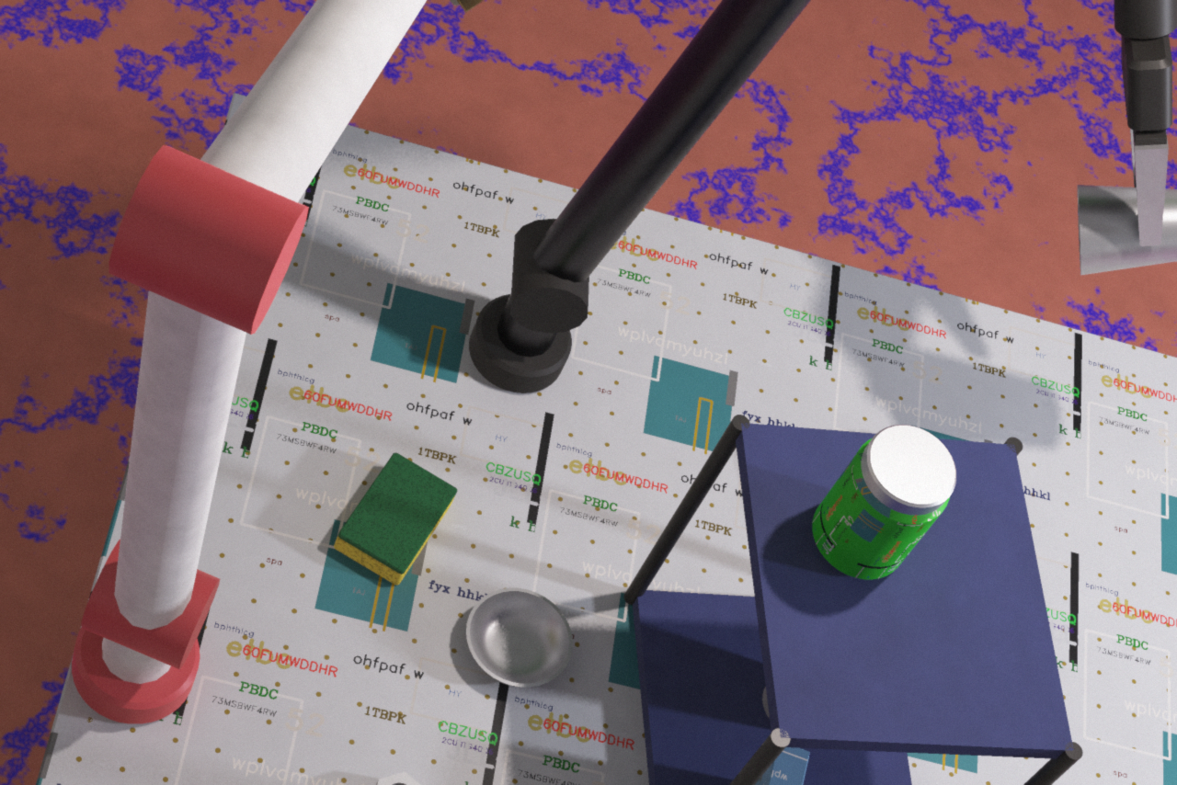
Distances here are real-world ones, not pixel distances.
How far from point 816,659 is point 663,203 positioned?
149.1 cm

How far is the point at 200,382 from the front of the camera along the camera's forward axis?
133.5 centimetres

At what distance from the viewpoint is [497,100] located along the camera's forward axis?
314.3cm

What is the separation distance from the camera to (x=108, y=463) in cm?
270.5

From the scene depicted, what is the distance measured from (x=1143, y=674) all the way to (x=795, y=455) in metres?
0.52

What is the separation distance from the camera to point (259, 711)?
188.4 cm

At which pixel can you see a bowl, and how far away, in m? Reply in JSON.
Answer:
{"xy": [519, 637], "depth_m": 1.977}

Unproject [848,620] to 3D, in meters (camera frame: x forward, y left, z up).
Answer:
(1.728, -0.187, -0.165)

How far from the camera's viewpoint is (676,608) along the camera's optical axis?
201.9cm

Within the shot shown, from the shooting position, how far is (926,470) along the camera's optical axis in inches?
66.08

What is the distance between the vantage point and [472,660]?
1.96 metres

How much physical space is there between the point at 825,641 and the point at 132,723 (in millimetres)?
542

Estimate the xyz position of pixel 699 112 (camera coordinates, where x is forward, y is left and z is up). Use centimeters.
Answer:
(180.8, -8.4, 21.1)

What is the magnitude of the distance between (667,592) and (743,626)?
0.233 ft

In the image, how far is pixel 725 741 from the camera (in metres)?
1.96

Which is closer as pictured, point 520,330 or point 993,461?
point 993,461

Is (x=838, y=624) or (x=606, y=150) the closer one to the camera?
(x=838, y=624)

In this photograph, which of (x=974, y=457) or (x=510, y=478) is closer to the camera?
(x=974, y=457)
